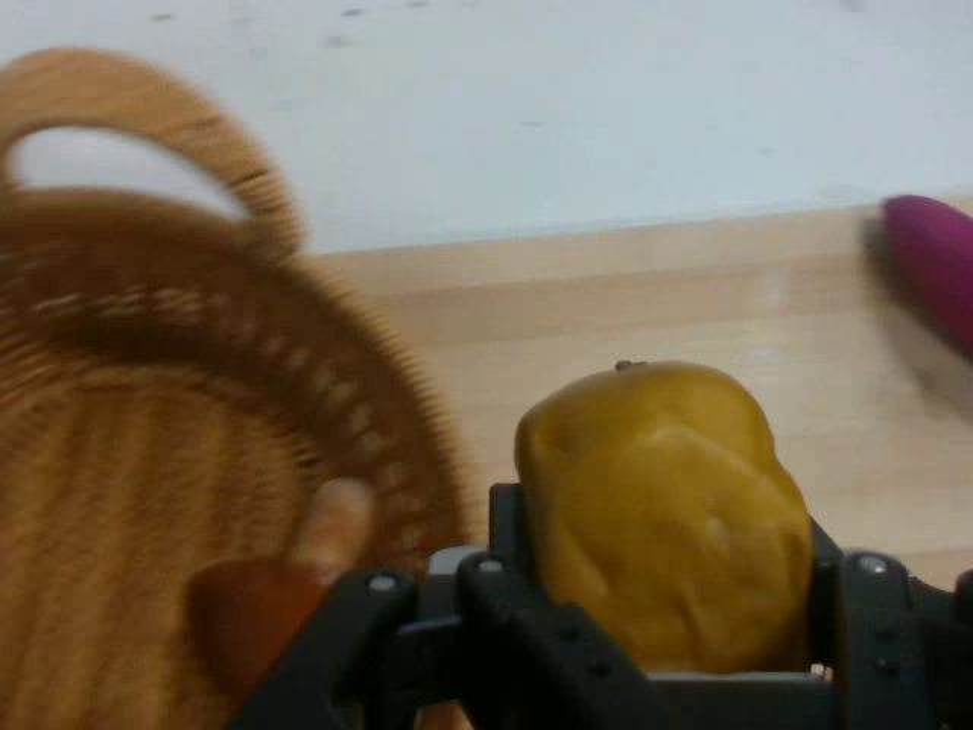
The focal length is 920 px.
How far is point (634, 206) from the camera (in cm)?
38.3
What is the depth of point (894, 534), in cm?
34.9
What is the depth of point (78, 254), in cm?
32.1
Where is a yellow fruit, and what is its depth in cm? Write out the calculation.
Location: (666, 513)
Endpoints: (530, 527), (806, 511)
Size in pixels = √((806 − 530)² + (527 − 511)²) = 276 px
Physical size ≈ 4.3 cm
Distance from the camera = focal length × physical size ÷ size in pixels = 920 × 4.3 ÷ 276 = 14.3 cm
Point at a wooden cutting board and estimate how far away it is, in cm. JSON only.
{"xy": [788, 303], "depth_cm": 37.2}
